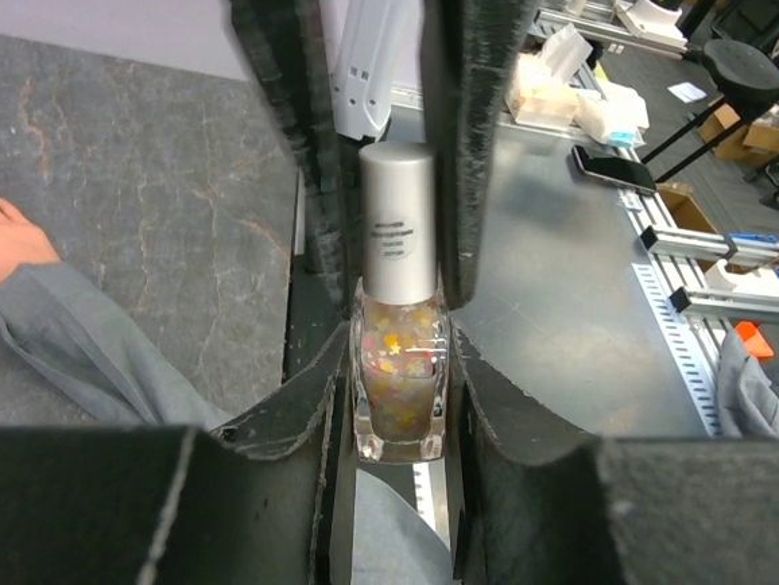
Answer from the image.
**Question:** What is the maximum extent of the white cap?
**Answer:** 1.2 inches.

**Question:** Please work out how wide the nail polish bottle is.
**Answer:** 0.7 inches.

